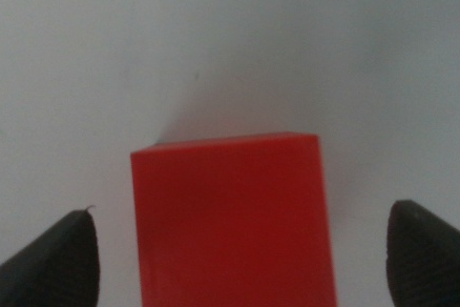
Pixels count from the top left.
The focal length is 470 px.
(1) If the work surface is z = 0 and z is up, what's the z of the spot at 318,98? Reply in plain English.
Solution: It's 0.0 cm up.
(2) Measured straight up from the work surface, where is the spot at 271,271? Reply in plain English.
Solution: It's 4.8 cm up.
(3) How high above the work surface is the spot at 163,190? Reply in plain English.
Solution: Its height is 4.6 cm.
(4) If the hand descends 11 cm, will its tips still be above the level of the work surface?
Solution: no
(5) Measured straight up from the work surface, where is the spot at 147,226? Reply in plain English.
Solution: Its height is 4.6 cm.
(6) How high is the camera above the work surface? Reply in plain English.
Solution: The camera is at 16.7 cm.
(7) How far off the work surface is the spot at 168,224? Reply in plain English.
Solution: It's 4.7 cm up.
